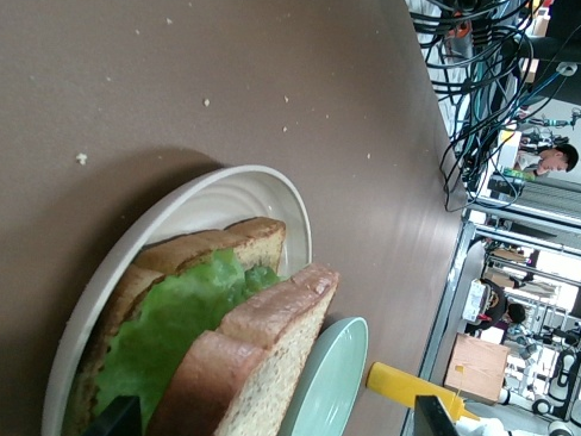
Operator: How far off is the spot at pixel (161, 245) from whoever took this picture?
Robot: about 21.0 centimeters
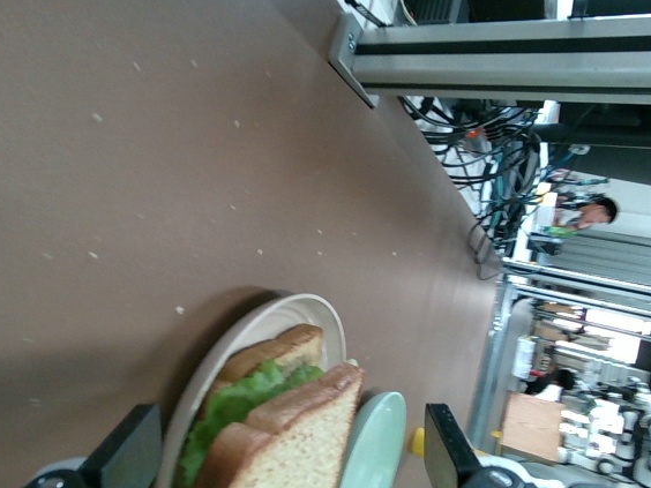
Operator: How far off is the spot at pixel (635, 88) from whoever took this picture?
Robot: about 26.9 centimeters
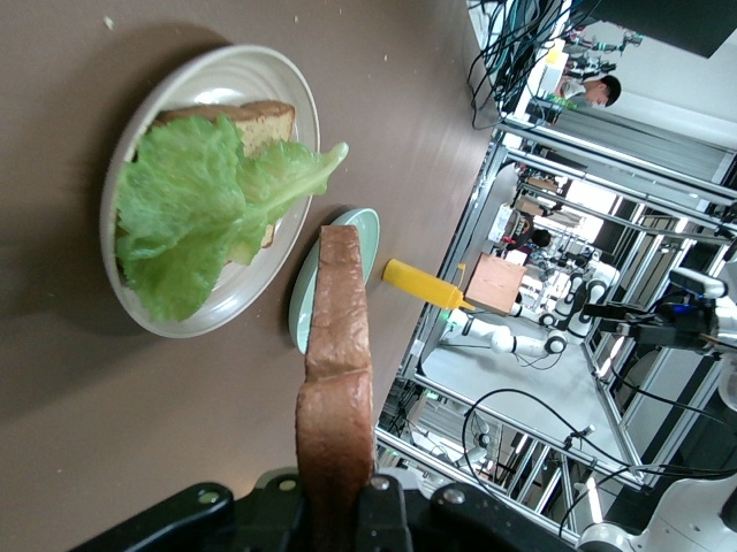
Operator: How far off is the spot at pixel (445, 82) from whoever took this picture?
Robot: about 71.0 centimeters
